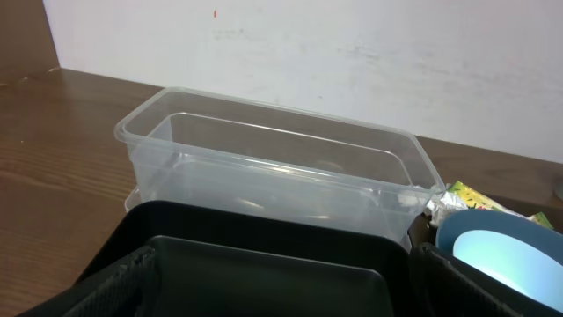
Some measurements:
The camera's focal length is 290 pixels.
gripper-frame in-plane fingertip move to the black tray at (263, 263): left: 2.0 centimetres; down: 14.9 centimetres
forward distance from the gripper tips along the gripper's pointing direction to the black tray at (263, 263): 14.1 centimetres
